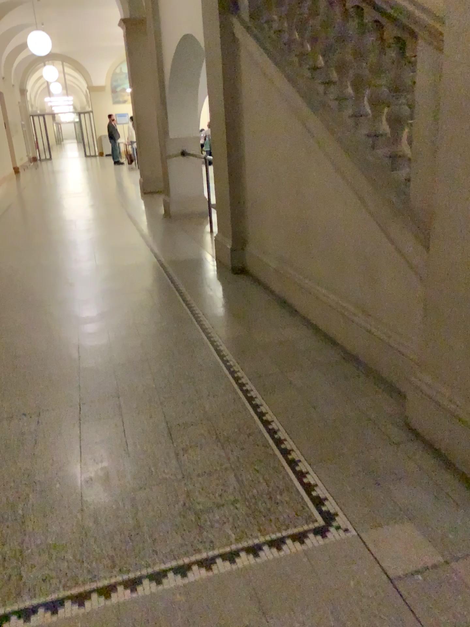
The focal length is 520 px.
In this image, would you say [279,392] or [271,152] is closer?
[279,392]

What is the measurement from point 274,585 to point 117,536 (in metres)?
0.59

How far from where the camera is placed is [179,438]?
7.80ft

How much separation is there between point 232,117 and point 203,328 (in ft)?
7.18

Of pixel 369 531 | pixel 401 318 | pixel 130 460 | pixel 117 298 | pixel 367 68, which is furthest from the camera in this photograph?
pixel 117 298

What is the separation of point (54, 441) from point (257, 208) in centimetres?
269

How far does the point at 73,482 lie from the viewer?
6.99ft

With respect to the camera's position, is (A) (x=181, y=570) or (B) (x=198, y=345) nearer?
(A) (x=181, y=570)

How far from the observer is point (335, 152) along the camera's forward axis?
2887 millimetres

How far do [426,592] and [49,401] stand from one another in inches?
80.5

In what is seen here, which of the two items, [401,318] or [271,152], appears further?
[271,152]

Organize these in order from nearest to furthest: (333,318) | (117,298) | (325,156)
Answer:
(325,156), (333,318), (117,298)

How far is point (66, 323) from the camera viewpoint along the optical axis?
3.95 m

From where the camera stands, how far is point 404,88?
2.42 m

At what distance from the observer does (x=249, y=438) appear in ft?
7.69

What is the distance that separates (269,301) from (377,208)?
5.46 feet

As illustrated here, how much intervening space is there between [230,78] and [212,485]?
376 cm

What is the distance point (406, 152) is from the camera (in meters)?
2.45

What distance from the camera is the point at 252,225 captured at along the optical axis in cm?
462

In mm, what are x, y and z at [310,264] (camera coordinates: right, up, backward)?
(515, 282, -3471)

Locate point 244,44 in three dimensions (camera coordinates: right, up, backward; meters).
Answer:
(0.09, 2.06, -4.08)

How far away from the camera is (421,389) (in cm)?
225

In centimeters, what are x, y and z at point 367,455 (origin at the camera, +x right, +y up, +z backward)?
(56, -62, -217)
